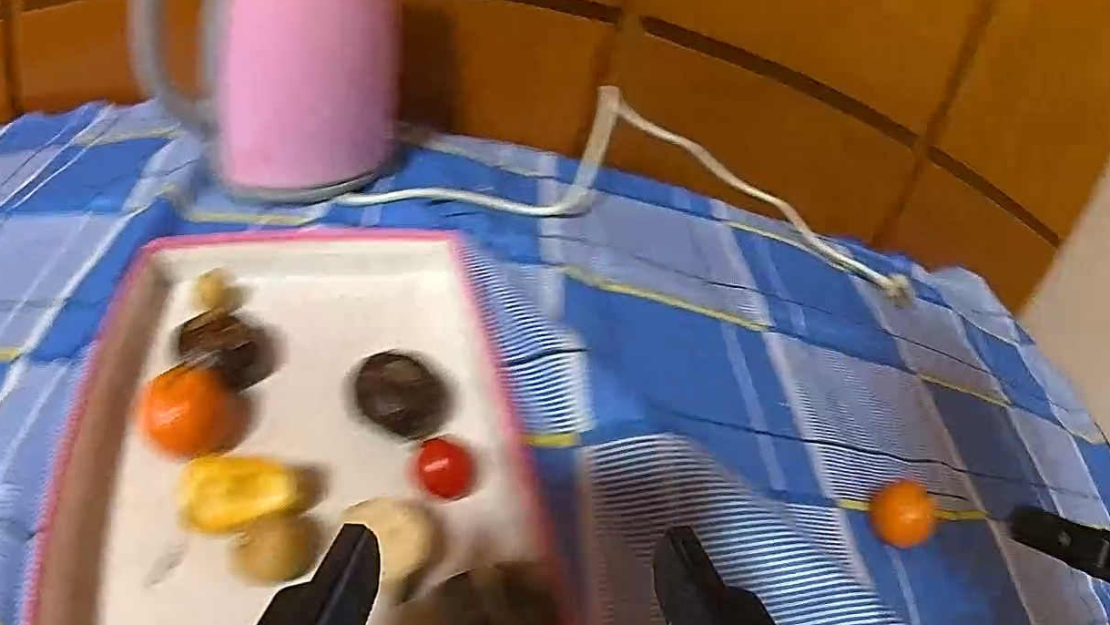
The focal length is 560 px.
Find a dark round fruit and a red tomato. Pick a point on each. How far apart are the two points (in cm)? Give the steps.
Dark round fruit: at (400, 394), depth ~ 23.4 cm
Red tomato: at (440, 465), depth ~ 21.4 cm
Difference in the image plane ~ 3.3 cm
Depth difference = 23.4 - 21.4 = 2.0 cm
Distance = sqrt(difference in the image plane**2 + depth difference**2) = sqrt(3.3**2 + 2.0**2) = 3.9 cm
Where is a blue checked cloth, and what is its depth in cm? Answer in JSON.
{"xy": [698, 373], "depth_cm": 33.4}
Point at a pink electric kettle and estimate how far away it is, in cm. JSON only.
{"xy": [299, 12], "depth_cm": 27.4}
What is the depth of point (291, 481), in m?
0.193
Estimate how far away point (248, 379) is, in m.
0.245
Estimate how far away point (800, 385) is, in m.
0.355
